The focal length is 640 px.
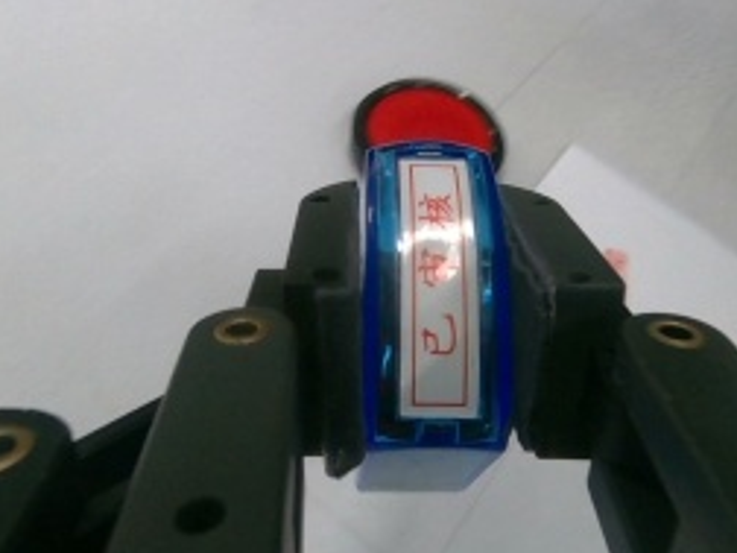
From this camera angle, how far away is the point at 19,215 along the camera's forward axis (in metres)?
0.244

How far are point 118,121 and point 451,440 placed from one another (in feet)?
0.769

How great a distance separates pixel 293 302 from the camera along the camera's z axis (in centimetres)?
8.7

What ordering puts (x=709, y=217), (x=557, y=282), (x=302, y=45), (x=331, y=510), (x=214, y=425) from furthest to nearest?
1. (x=302, y=45)
2. (x=709, y=217)
3. (x=331, y=510)
4. (x=557, y=282)
5. (x=214, y=425)

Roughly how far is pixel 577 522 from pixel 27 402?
0.605 feet

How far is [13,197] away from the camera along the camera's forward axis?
0.813 ft

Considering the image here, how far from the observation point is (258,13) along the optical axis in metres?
0.327

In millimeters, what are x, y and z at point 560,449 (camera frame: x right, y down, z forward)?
(28, 25, 92)

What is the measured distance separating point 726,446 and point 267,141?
0.247 metres

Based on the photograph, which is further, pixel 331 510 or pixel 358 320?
pixel 331 510

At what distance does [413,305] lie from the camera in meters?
0.099

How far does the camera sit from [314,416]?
0.090 m

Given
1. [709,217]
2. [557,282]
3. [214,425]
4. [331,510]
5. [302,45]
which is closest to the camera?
[214,425]

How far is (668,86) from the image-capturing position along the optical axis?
0.339m

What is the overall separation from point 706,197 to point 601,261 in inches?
9.66

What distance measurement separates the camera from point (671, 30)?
14.51 inches

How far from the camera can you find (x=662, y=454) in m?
0.066

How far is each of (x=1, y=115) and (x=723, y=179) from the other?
0.330 metres

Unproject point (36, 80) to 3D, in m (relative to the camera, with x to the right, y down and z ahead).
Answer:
(-0.146, -0.086, 0.283)

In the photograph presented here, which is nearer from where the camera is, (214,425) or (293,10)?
(214,425)

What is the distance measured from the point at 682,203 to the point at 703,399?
25.8 cm

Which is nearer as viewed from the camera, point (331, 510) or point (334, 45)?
point (331, 510)

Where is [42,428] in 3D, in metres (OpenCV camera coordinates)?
(-0.033, 0.015, 0.064)
